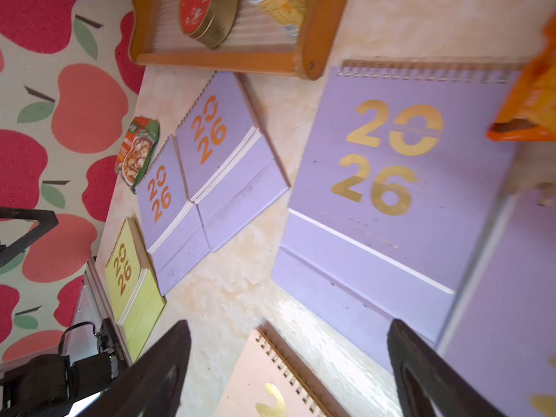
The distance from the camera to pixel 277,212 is 26.4 centimetres.
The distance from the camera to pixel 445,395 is 6.7 centimetres.
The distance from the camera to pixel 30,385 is 37.1 centimetres.
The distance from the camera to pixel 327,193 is 22.6 centimetres.
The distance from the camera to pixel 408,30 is 19.0 centimetres.
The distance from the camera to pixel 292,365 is 23.7 centimetres.
